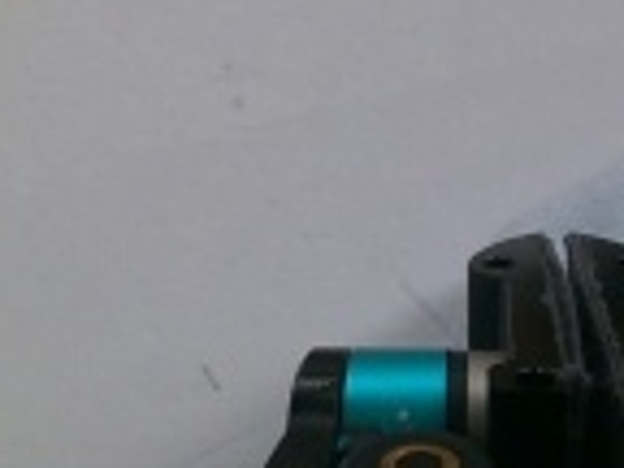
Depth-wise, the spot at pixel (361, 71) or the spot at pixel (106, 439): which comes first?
spot at pixel (106, 439)
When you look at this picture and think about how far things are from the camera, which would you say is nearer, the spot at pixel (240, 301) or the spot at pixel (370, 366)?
spot at pixel (370, 366)
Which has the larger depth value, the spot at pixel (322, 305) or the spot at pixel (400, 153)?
spot at pixel (400, 153)
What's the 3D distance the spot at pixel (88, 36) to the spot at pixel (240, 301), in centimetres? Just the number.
7.9
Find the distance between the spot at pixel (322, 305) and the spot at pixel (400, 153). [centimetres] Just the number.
4.8
